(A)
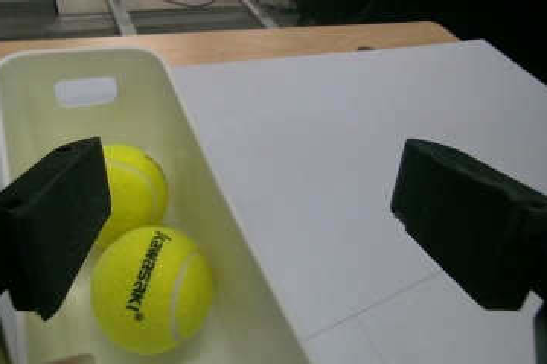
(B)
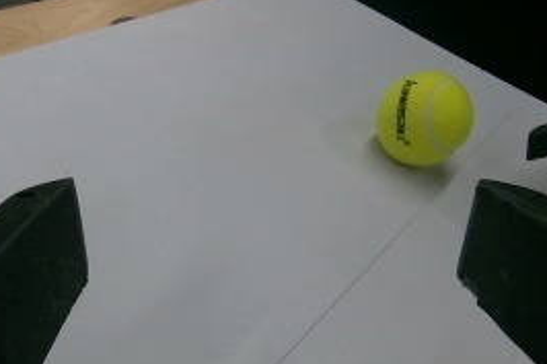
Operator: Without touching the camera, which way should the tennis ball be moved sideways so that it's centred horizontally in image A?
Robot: right
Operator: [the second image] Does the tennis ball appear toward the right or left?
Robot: right
